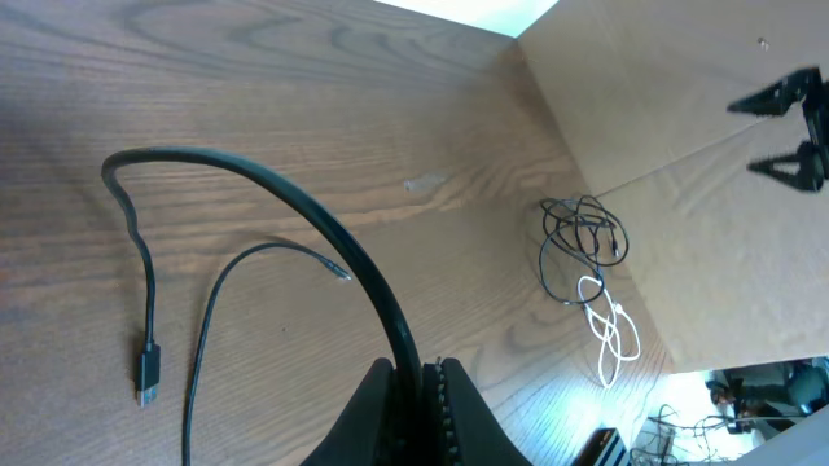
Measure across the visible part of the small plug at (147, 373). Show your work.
Physical size ~ 4.3 cm
Edge pixels: (142, 407), (153, 343)
Size in the image = sqrt((153 - 142)**2 + (407 - 343)**2) = 65 px
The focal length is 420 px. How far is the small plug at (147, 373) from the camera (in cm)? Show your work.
Depth = focal length * physical size / size in the image = 420 * 4.3 / 65 = 27.8 cm
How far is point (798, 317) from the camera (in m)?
0.727
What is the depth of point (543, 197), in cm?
76.9
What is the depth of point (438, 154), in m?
0.610
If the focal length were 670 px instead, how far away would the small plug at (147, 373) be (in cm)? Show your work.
Depth = focal length * physical size / size in the image = 670 * 4.3 / 65 = 44.3 cm
